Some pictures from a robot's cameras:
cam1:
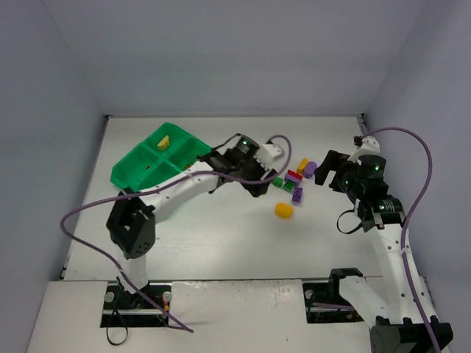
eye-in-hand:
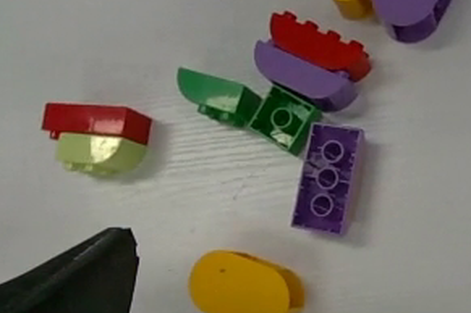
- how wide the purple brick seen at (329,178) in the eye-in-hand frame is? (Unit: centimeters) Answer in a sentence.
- The purple brick seen at (329,178) in the eye-in-hand frame is roughly 3.0 cm across.
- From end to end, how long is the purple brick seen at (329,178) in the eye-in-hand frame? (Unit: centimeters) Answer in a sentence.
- The span of the purple brick seen at (329,178) in the eye-in-hand frame along its longest direction is 6.3 cm.
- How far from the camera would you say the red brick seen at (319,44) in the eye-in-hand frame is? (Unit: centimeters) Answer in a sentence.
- The camera depth at the red brick seen at (319,44) in the eye-in-hand frame is 38.0 cm.
